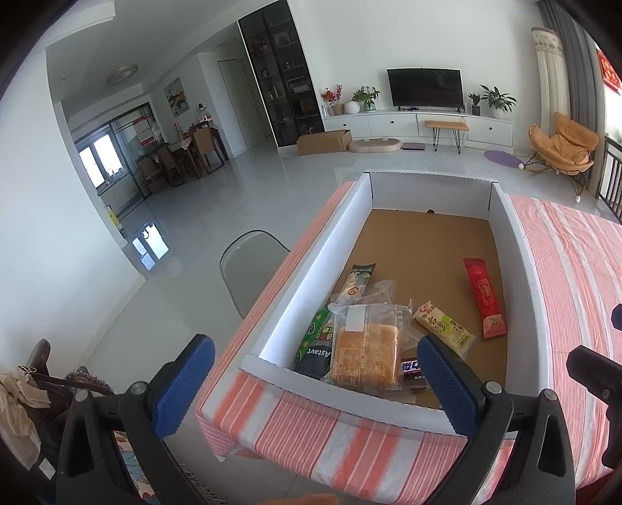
Between the surface at (261, 385) and the surface at (184, 136), the one closer to the camera is the surface at (261, 385).
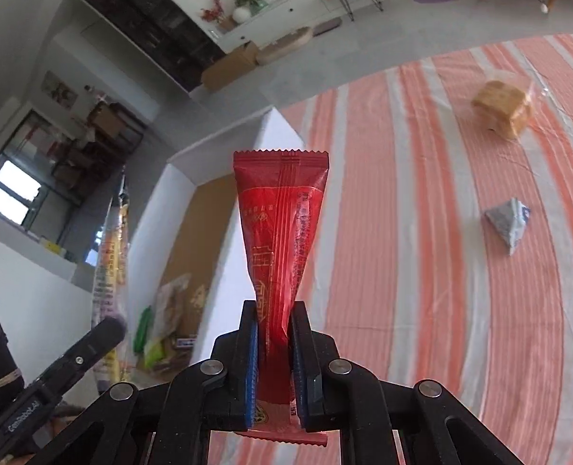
Between the surface at (406, 115) and the surface at (55, 180), the one closer to the camera is the surface at (406, 115).
